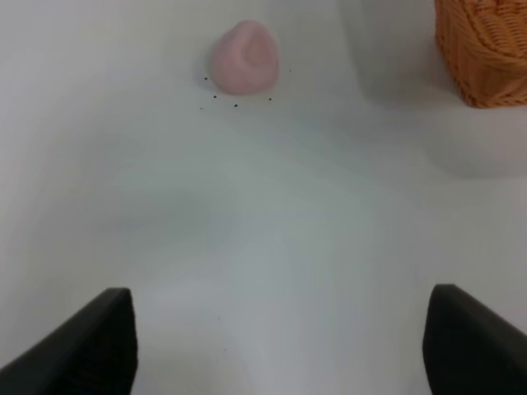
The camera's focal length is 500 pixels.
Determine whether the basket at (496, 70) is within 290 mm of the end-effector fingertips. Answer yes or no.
no
